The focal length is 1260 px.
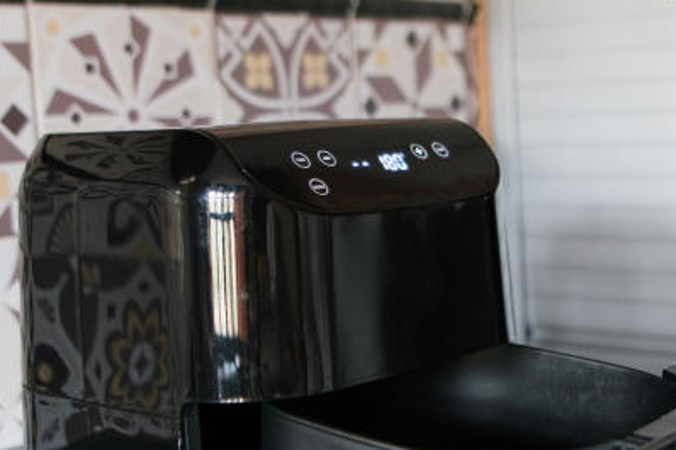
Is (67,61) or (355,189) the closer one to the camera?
(355,189)

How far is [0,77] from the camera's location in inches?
43.3

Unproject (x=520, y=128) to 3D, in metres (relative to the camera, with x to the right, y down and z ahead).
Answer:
(0.22, -0.12, 1.54)

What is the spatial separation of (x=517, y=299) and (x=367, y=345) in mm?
904

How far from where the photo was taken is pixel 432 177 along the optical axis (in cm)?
74

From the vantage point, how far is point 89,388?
752 millimetres

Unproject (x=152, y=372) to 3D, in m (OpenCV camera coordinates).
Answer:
(-0.10, 0.08, 0.71)

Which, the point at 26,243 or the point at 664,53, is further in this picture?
the point at 664,53

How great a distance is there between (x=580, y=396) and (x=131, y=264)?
28 cm

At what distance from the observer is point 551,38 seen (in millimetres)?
1484

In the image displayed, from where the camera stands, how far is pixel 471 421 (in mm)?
831

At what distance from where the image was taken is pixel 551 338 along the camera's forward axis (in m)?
1.54

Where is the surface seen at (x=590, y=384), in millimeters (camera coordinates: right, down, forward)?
(156, 99, 771)

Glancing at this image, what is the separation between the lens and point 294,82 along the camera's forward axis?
52.2 inches

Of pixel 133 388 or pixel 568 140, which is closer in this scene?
pixel 133 388

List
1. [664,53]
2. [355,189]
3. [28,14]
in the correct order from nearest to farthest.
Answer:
[355,189] < [28,14] < [664,53]

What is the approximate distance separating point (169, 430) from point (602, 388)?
26 centimetres

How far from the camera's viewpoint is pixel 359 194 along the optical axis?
27.5 inches

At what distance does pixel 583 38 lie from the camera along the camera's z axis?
4.78 ft

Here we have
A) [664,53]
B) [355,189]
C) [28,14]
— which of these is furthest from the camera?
[664,53]

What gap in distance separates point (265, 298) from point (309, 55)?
71 centimetres

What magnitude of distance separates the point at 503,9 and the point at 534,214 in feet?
0.81

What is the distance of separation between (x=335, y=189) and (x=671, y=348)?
32.5 inches
